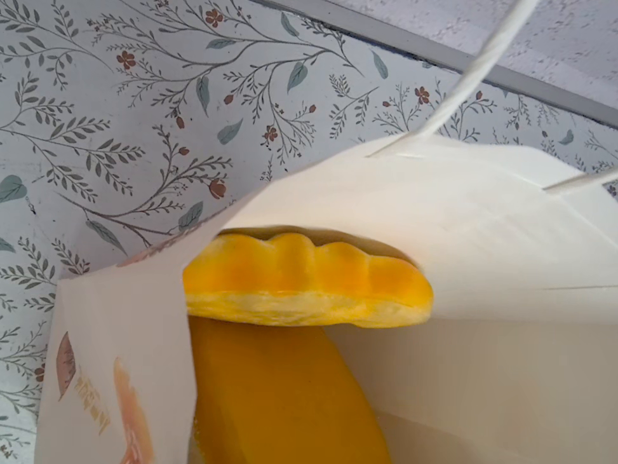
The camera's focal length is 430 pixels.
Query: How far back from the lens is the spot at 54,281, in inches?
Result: 11.4 in
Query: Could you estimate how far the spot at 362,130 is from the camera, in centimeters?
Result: 46.7 cm
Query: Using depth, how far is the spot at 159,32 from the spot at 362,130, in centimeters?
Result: 21.8 cm
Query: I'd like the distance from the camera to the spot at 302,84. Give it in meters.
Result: 0.433 m
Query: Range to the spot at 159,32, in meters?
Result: 0.358 m
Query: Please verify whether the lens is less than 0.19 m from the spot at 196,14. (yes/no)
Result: no
